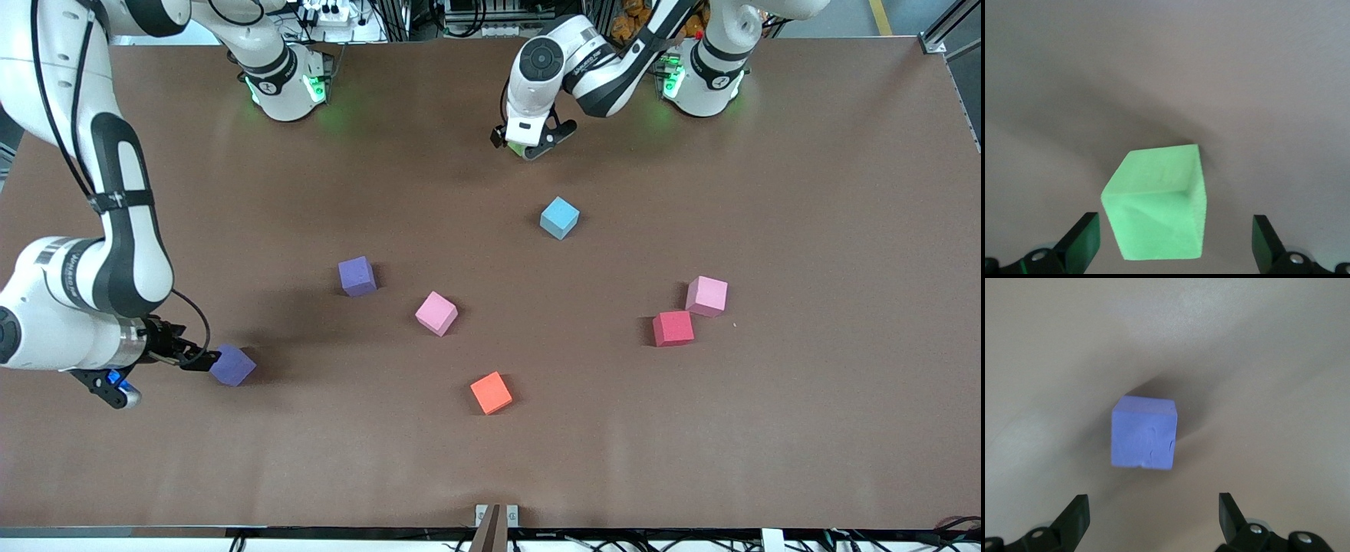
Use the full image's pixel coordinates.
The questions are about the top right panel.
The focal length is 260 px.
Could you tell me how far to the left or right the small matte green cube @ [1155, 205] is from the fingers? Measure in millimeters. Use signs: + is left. 12
